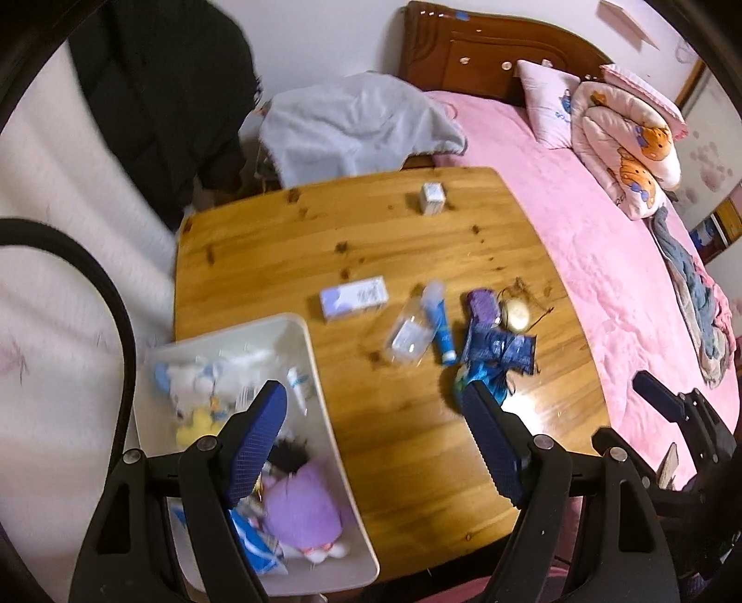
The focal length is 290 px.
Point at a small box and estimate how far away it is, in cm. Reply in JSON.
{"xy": [351, 298], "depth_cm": 37.3}
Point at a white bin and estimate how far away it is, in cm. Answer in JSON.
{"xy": [284, 333], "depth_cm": 30.9}
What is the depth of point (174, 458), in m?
0.065
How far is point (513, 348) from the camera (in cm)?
34.0
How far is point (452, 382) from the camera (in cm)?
35.4
